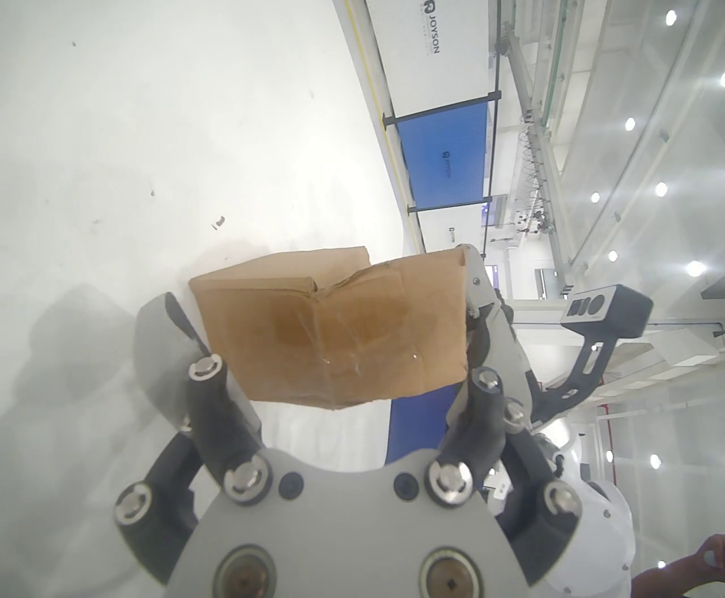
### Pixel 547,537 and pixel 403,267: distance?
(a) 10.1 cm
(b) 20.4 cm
(a)

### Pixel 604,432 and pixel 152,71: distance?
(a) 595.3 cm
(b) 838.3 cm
(b)

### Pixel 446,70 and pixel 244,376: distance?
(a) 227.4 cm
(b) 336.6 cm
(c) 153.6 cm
(b)

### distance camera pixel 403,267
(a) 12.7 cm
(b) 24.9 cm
(a)

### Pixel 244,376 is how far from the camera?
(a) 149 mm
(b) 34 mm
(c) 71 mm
(a)

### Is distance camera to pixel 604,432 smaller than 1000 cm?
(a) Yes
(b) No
(a)

